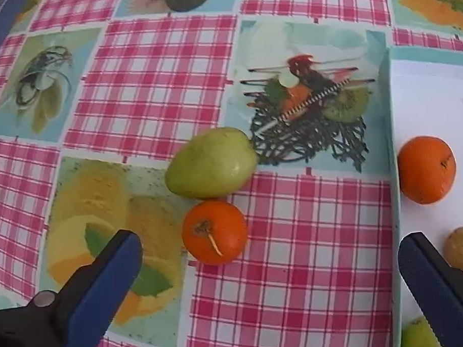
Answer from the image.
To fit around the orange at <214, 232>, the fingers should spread 35mm.
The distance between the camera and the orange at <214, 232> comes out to 149mm.
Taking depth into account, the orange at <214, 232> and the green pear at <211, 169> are 33mm apart.
